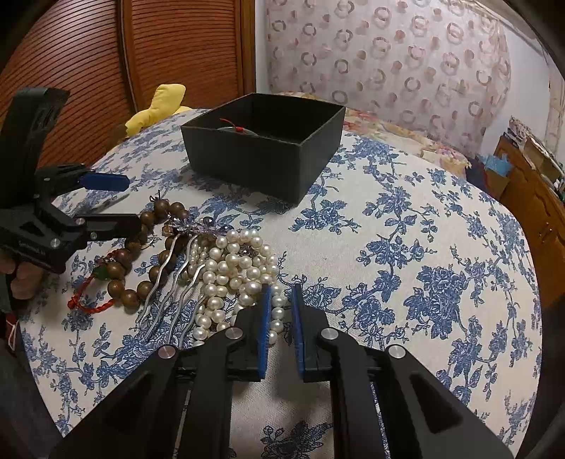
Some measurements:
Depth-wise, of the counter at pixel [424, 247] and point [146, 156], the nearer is the counter at pixel [424, 247].
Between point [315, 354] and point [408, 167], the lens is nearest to point [315, 354].
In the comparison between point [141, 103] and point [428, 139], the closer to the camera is point [141, 103].
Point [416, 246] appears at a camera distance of 152 mm.
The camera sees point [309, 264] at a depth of 144 mm.
